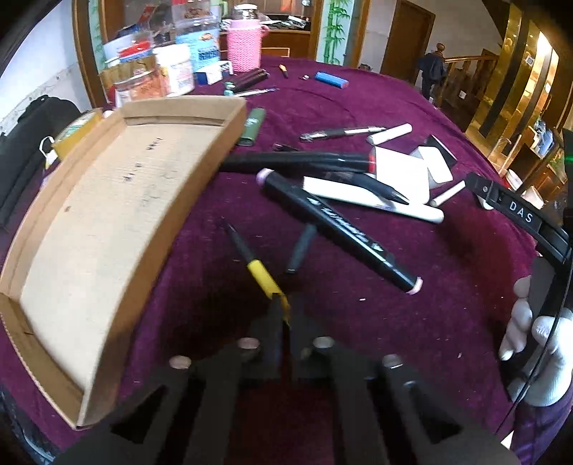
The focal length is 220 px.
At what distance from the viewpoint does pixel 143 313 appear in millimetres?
122

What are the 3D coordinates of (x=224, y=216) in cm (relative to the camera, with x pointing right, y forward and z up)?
(-4.9, 17.2, 2.0)

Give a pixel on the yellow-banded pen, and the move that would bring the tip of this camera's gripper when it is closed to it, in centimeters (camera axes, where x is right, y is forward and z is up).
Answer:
(255, 265), offset (-1.9, 1.3, 1.8)

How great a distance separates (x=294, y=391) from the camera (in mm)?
108

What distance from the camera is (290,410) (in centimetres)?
10.2

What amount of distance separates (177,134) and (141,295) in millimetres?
189

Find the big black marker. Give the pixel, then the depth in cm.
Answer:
(340, 229), 14.7 cm

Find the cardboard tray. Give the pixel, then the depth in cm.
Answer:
[107, 222], 15.3 cm

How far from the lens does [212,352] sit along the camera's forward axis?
0.116 metres

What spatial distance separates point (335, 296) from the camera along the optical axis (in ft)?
0.470

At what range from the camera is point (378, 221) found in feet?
0.594

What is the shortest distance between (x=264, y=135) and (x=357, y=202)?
143 mm

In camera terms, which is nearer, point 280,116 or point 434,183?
point 434,183

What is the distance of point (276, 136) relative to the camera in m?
0.240

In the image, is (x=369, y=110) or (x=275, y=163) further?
(x=369, y=110)

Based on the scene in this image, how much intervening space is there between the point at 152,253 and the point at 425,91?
3637mm

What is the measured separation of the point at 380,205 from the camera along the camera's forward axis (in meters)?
0.171

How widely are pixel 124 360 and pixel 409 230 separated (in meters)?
0.245

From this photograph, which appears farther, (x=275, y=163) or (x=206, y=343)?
(x=275, y=163)

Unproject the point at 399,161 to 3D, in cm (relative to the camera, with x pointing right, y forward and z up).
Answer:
(10.5, 17.5, 7.4)
